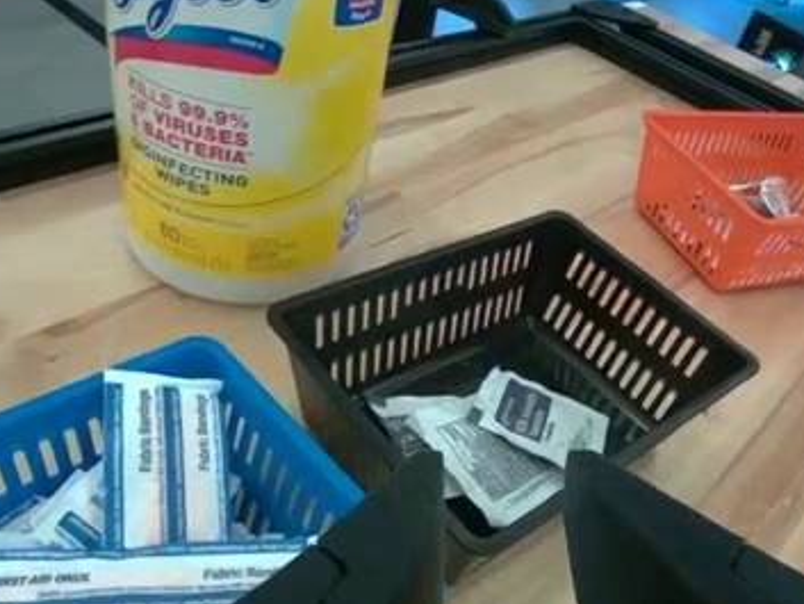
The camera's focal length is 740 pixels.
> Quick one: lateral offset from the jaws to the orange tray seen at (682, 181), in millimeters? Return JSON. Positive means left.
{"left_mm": -127}
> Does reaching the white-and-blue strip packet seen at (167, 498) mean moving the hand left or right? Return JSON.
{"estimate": "left"}
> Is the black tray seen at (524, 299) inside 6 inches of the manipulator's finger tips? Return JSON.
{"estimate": false}
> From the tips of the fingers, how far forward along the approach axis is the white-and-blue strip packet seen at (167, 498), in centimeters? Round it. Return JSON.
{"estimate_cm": 9}
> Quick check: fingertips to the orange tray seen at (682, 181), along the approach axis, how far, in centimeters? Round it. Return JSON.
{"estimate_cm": 34}
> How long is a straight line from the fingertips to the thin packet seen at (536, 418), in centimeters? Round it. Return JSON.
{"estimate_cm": 20}
